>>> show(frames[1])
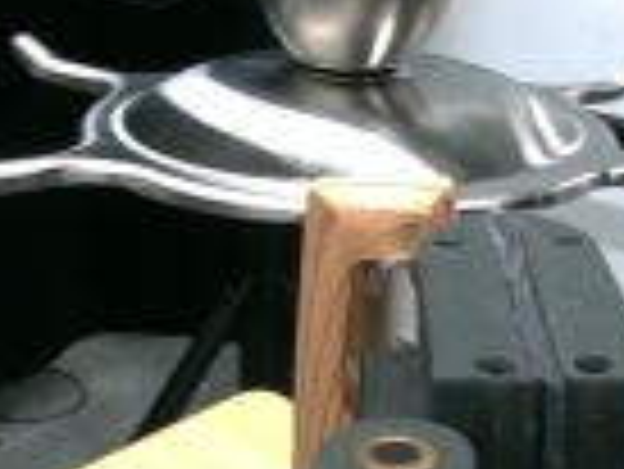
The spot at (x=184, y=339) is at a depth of 7.0 ft.
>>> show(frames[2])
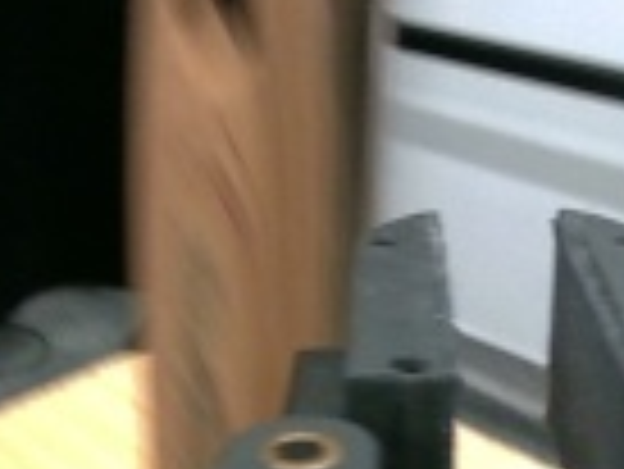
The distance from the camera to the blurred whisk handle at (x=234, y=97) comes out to 0.5 ft.
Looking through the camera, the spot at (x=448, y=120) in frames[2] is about 5.9 ft away.
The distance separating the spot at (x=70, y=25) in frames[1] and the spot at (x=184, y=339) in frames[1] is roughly 2.5 ft.
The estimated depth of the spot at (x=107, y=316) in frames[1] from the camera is 6.3 ft.
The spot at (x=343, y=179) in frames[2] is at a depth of 0.6 ft.
